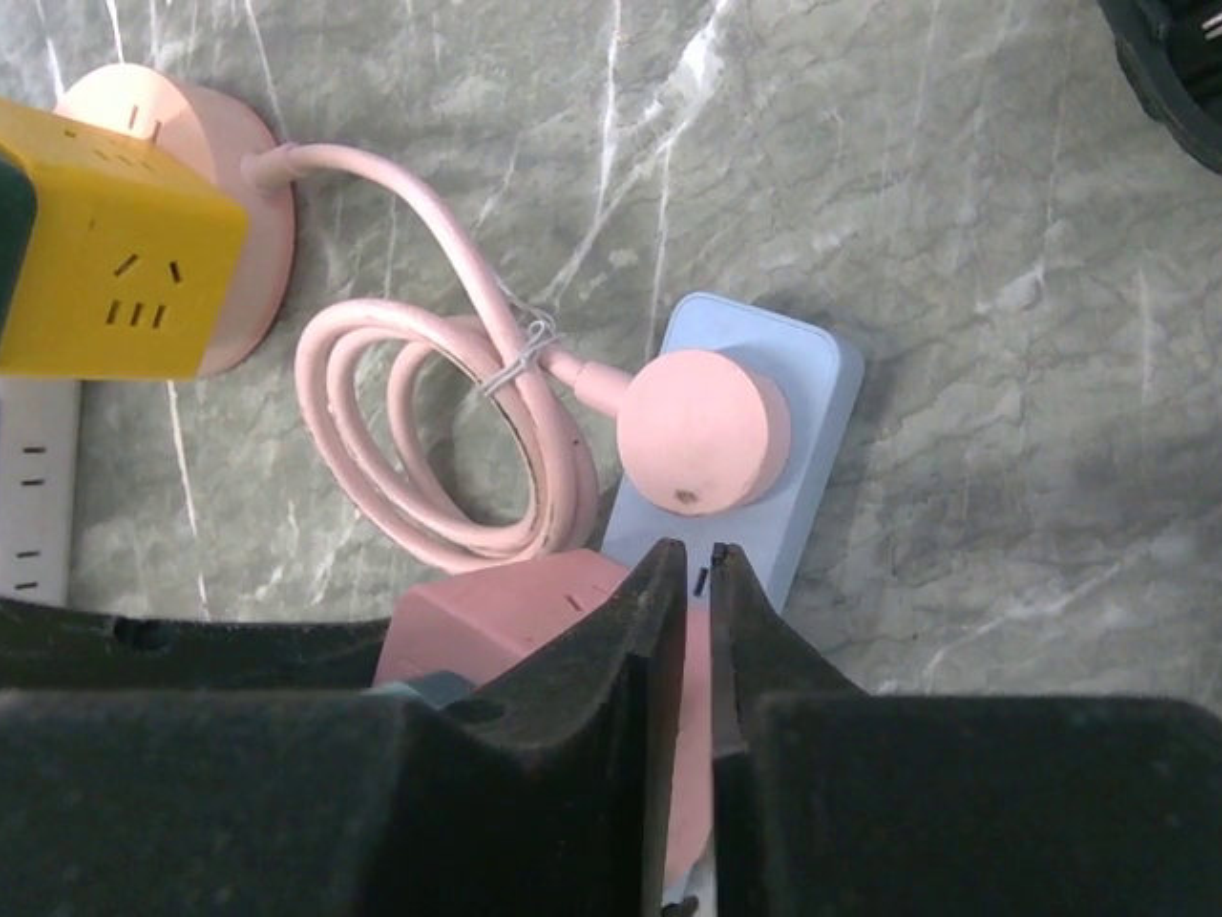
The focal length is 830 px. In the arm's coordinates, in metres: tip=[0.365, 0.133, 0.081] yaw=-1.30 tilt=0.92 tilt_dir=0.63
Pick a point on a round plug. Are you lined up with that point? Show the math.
Round plug: pixel (705, 432)
Spot straight below the gripper: (823, 521)
Gap right in the image ≈ -0.010 m
Gap up in the image ≈ 0.023 m
Image right, in the arm's axes = (cos(yaw), sin(yaw)) = (cos(-1.30), sin(-1.30)) = (0.267, -0.964)
Image up, in the arm's axes = (-sin(yaw), cos(yaw)) = (0.964, 0.267)
Move = gap right × image right + gap up × image up = -0.010 × (0.267, -0.964) + 0.023 × (0.964, 0.267) = (0.020, 0.016) m
Target = tip + move = (0.365, 0.133) + (0.020, 0.016) = (0.385, 0.149) m
Distance to move = √(0.020² + 0.016²) = 0.026 m
Lined up (within 0.02 m)? 0.026 ≥ 0.02, so no
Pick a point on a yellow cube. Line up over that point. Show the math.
Yellow cube: pixel (113, 251)
Spot straight below the gripper: (823, 521)
Gap right in the image ≈ -0.173 m
Gap up in the image ≈ 0.071 m
Image right, in the arm's axes = (cos(yaw), sin(yaw)) = (cos(-1.30), sin(-1.30)) = (0.267, -0.964)
Image up, in the arm's axes = (-sin(yaw), cos(yaw)) = (0.964, 0.267)
Move = gap right × image right + gap up × image up = -0.173 × (0.267, -0.964) + 0.071 × (0.964, 0.267) = (0.022, 0.186) m
Target = tip + move = (0.365, 0.133) + (0.022, 0.186) = (0.387, 0.319) m
Distance to move = √(0.022² + 0.186²) = 0.187 m
Already lined up (within 0.02 m)? 0.187 ≥ 0.02, so no
